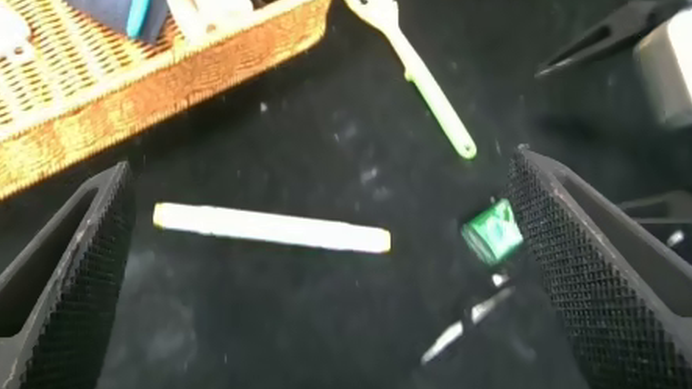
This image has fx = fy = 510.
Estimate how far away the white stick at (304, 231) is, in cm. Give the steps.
Actual size ≈ 15.3 cm
Endpoints: (153, 214), (389, 241)
Apparent size = sqrt((389 - 153)^2 + (241 - 214)^2) = 238 px
Distance from the camera = focal length * actual size / apparent size = 510 * 15.3 / 238 = 32.8 cm
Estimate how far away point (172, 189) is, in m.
0.336
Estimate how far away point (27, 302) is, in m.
0.085
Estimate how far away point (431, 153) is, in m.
0.371
